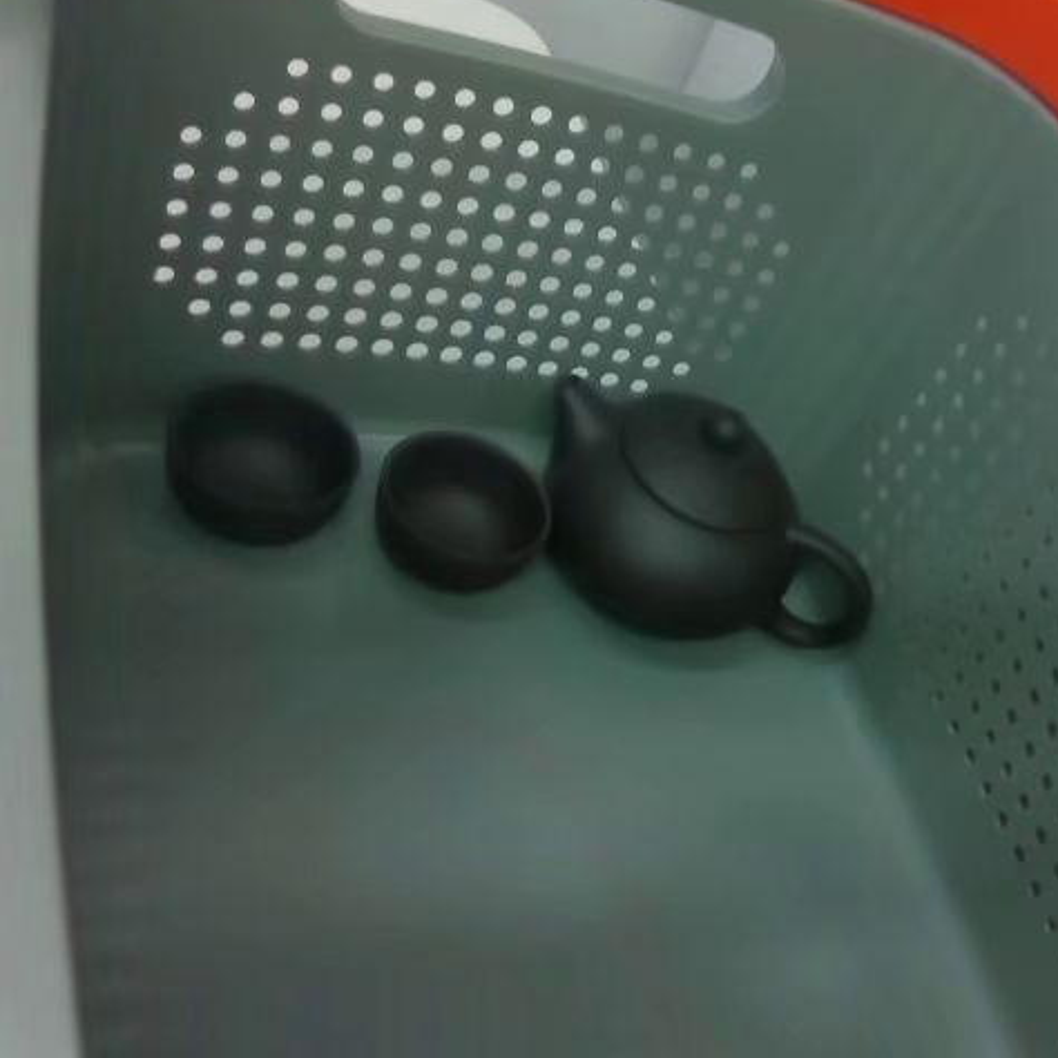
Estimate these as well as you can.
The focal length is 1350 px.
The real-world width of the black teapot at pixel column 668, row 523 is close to 8 cm.
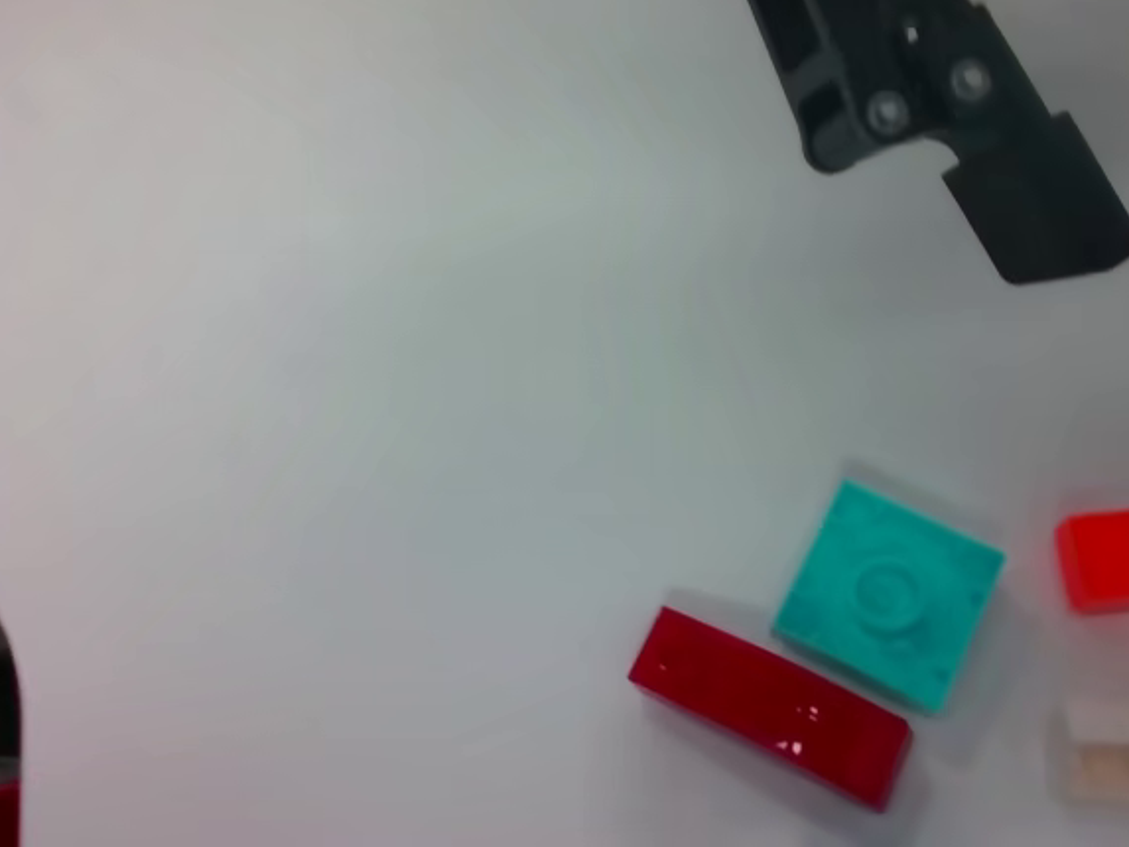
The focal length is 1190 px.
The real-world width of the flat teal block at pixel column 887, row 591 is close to 3 cm.
